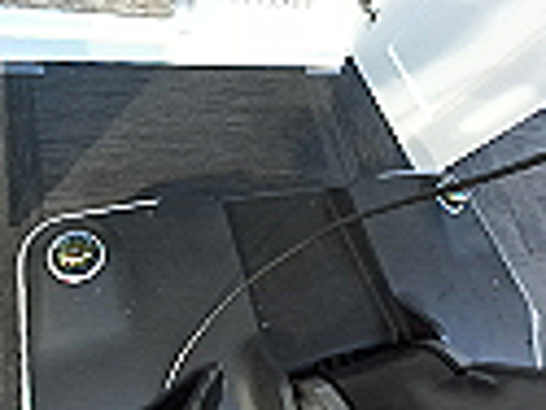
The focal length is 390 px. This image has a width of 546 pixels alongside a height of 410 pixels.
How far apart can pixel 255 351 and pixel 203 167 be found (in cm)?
47.7

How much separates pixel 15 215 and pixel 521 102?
867 millimetres

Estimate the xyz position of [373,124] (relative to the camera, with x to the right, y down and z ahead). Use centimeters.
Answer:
(26.6, -21.4, 104.4)

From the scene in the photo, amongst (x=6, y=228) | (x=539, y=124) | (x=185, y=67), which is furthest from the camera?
(x=539, y=124)

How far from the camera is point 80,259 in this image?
40.5cm

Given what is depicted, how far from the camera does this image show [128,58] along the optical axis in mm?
850

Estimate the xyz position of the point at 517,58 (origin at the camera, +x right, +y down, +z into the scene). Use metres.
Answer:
(0.396, -0.237, 0.637)

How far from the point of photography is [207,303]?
437mm

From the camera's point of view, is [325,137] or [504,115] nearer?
[504,115]

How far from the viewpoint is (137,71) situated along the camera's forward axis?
0.854m

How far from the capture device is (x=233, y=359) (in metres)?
0.413

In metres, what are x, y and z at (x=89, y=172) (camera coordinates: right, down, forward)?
(-0.341, -0.061, 0.731)

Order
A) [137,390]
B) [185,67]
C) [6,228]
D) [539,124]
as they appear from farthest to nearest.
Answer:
[539,124] > [185,67] > [6,228] > [137,390]

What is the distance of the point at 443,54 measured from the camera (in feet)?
2.459

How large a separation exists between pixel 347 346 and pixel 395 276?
0.393 ft

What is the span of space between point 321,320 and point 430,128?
521 mm

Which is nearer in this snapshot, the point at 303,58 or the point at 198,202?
the point at 198,202

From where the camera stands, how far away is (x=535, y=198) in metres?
1.116

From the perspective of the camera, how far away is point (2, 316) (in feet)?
1.957

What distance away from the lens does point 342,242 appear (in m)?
0.583

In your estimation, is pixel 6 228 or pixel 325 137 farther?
pixel 325 137

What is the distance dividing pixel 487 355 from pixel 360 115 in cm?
68.4

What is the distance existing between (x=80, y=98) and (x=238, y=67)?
36.5 centimetres
